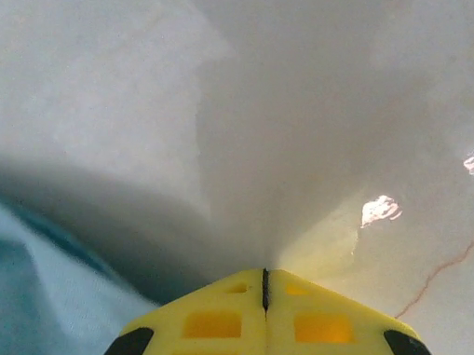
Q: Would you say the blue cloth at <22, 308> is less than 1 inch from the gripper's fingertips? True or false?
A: false
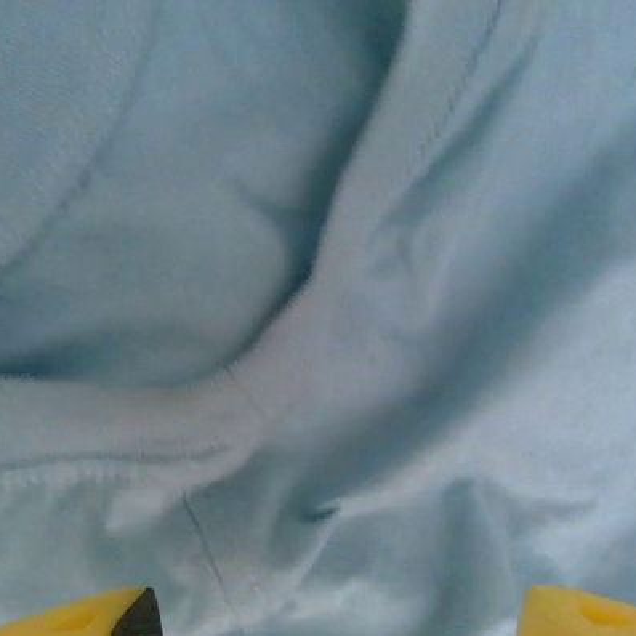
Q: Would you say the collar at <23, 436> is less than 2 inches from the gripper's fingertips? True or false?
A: false
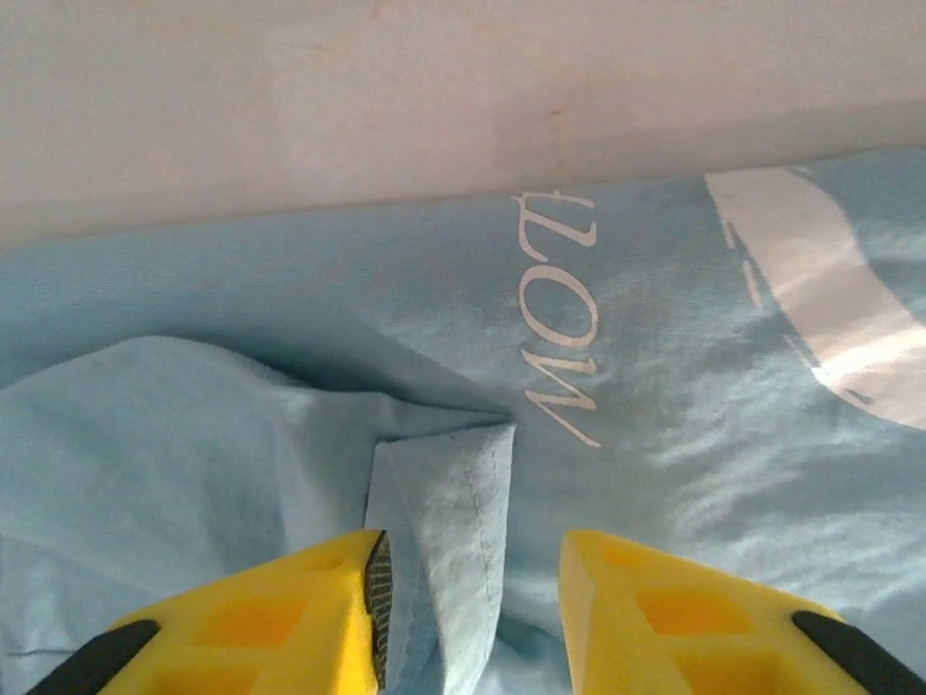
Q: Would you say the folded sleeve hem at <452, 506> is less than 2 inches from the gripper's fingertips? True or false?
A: true
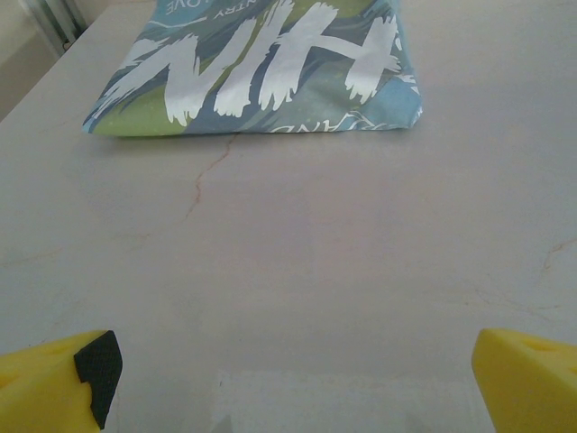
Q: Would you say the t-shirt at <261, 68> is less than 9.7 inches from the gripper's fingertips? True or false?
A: true
